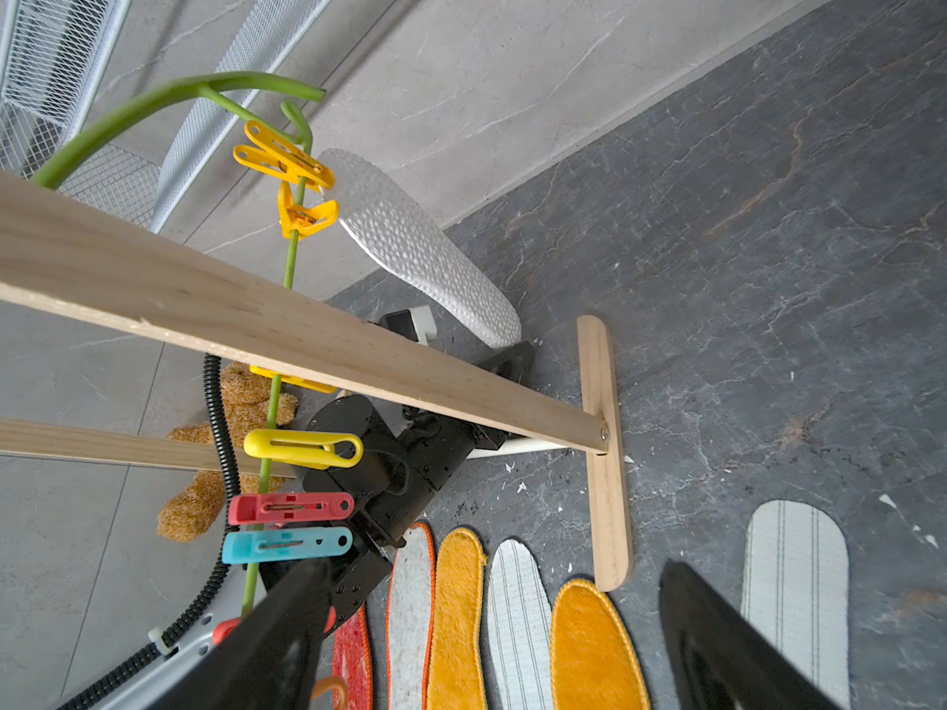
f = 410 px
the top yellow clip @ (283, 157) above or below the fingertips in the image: above
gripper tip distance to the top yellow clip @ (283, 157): 0.255 m
